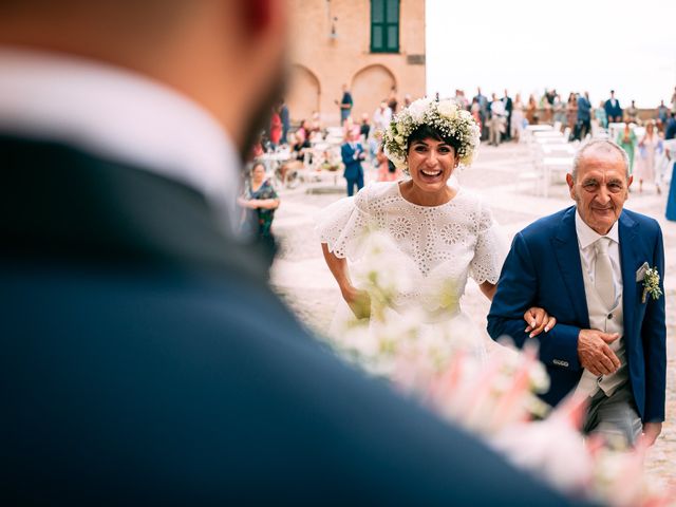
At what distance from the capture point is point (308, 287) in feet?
29.1

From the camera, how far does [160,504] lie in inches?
19.9

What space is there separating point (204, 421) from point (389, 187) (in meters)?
3.82

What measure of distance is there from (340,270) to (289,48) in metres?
3.76

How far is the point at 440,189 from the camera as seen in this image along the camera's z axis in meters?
4.19

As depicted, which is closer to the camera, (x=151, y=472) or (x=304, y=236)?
(x=151, y=472)

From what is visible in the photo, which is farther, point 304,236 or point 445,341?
point 304,236

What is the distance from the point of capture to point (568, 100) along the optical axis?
34.2 m

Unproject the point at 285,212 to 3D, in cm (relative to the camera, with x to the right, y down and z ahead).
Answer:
(-85, -66, 1502)

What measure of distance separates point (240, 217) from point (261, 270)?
34 cm

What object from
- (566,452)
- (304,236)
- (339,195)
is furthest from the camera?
(339,195)

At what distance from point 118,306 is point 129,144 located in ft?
0.32

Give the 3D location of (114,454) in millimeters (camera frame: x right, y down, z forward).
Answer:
(-122, 110, 507)

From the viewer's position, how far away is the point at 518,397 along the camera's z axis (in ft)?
2.86

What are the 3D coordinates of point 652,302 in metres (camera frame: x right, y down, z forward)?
(1.11, 0.17, 3.29)

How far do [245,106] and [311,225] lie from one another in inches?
502

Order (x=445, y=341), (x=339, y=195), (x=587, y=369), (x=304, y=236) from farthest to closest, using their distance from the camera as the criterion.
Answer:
(x=339, y=195) > (x=304, y=236) > (x=587, y=369) > (x=445, y=341)

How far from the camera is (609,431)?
3.26 metres

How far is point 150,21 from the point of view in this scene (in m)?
0.56

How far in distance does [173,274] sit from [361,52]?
40.8 metres

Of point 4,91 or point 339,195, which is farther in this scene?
point 339,195

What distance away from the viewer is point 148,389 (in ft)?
1.70

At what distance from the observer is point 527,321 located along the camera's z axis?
10.9 ft
